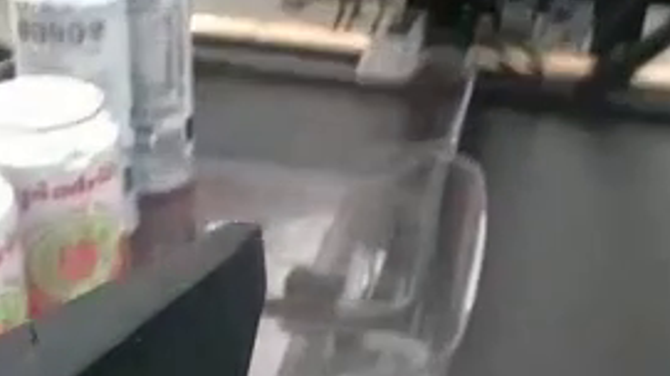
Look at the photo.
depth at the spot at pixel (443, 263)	49.7 centimeters
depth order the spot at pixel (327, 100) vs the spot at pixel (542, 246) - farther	The spot at pixel (327, 100)
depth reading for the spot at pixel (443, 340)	43.1 centimeters
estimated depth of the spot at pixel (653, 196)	57.6 centimeters
